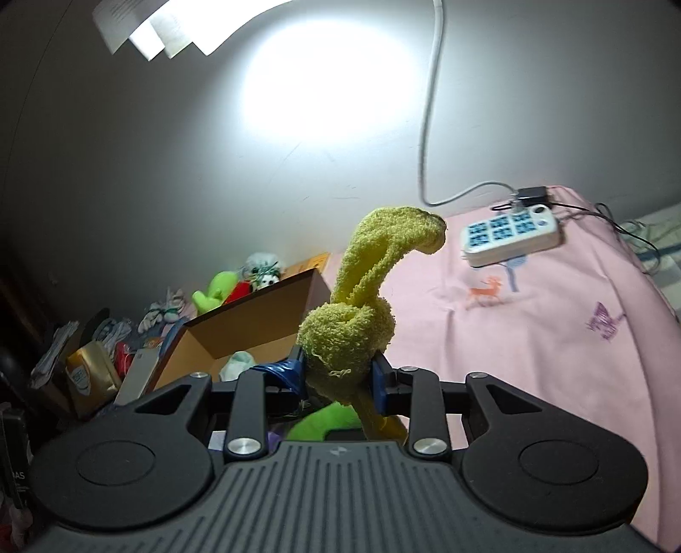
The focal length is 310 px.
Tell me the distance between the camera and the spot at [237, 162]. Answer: about 69.7 cm
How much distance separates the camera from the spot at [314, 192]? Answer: about 70.4 cm
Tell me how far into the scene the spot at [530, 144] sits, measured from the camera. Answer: about 52.4 cm
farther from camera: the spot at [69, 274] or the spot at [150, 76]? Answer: the spot at [69, 274]
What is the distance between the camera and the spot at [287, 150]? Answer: about 65.7 cm
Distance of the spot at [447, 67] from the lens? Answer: about 48.6 cm
